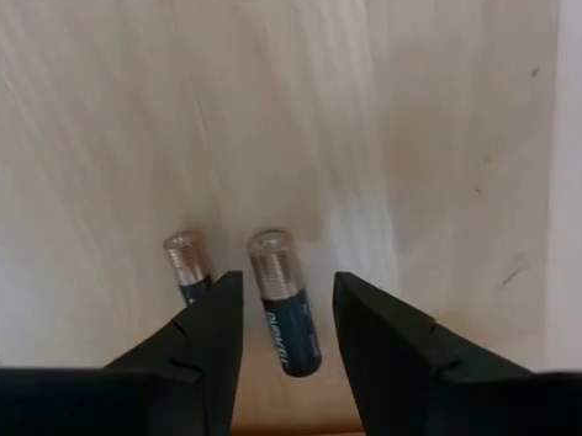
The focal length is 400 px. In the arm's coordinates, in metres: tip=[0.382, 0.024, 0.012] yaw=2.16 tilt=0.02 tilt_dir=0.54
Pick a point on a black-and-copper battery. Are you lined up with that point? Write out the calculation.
Black-and-copper battery: at (271, 250)
Going straight down, the gripper lands at: (289, 269)
Error right in the picture ≈ -0.006 m
Error up in the picture ≈ 0.006 m
Picture right, in the arm's axes = (cos(yaw), sin(yaw)) = (cos(2.16), sin(2.16)) = (-0.556, 0.831)
Picture up, in the arm's axes = (-sin(yaw), cos(yaw)) = (-0.831, -0.556)
Move = error right × picture right + error up × picture up = -0.006 × (-0.556, 0.831) + 0.006 × (-0.831, -0.556) = (-0.002, -0.008) m
Target = tip + move = (0.382, 0.024) + (-0.002, -0.008) = (0.380, 0.016) m
Distance to move = √((-0.002)² + (-0.008)²) = 0.008 m
Lined up (within 0.02 m)? 0.008 < 0.02, so yes
